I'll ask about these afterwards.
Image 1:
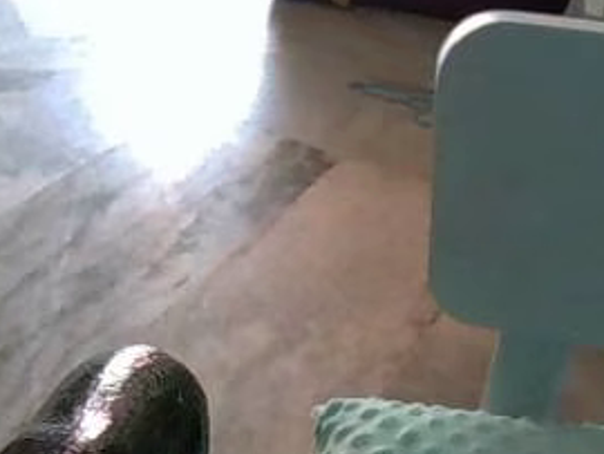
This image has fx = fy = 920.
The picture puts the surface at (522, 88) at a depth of 20.2 inches.
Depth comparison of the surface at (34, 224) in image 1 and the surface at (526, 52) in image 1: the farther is the surface at (34, 224) in image 1.
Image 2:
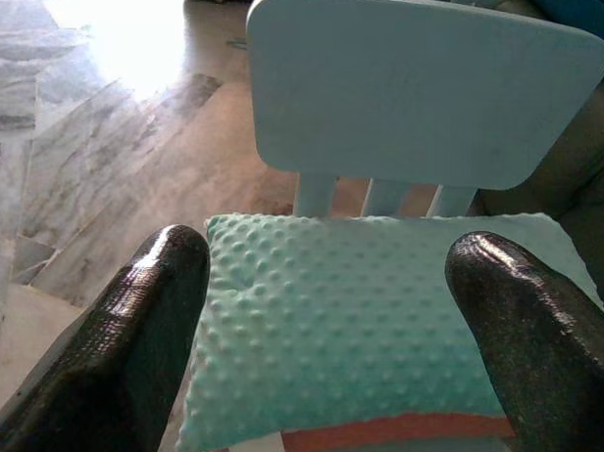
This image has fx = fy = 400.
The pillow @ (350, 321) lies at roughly 14.8 inches from the camera.
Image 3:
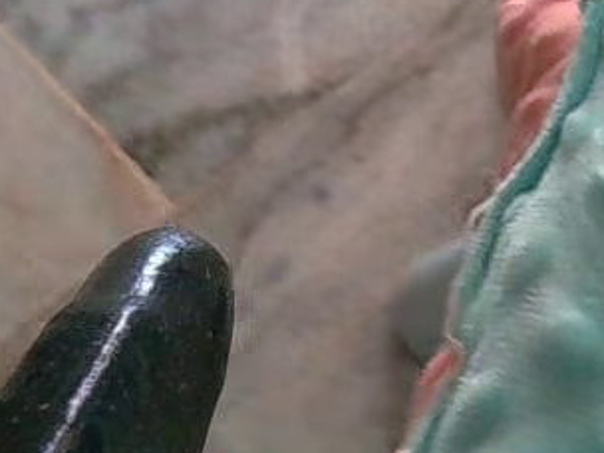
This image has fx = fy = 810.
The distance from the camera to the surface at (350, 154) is 25.2 inches.
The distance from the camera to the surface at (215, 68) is 25.7 inches.
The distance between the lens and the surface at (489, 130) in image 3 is 26.6 inches.
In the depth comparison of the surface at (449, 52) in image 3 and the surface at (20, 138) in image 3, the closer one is the surface at (20, 138) in image 3.
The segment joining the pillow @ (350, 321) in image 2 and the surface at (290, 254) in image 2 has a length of 3.8 inches.
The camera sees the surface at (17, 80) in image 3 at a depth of 24.5 inches.
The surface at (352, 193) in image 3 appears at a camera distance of 24.6 inches.
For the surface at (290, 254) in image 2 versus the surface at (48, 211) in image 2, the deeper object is the surface at (48, 211) in image 2.
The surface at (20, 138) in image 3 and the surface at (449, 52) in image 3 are 13.9 inches apart.
